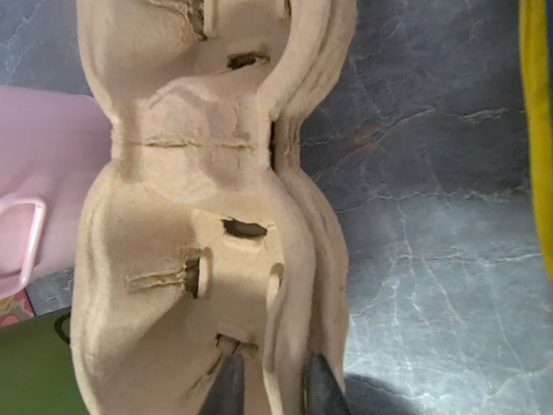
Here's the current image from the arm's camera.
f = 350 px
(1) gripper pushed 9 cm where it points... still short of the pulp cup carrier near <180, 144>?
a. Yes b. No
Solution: b
